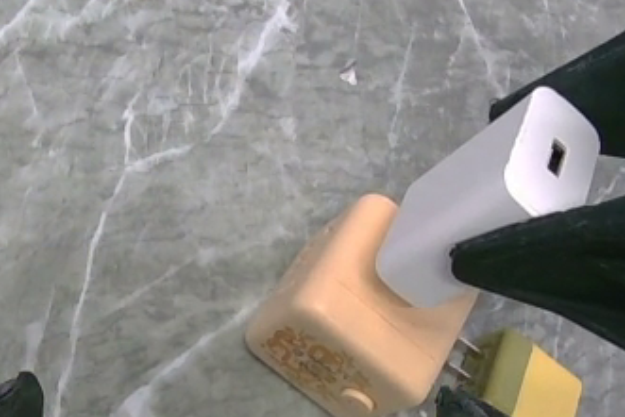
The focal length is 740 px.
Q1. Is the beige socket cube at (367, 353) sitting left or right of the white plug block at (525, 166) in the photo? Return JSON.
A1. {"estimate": "left"}

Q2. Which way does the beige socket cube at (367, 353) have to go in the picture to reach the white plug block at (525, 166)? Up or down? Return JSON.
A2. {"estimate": "up"}

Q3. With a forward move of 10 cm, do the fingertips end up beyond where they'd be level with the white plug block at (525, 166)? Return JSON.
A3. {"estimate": true}

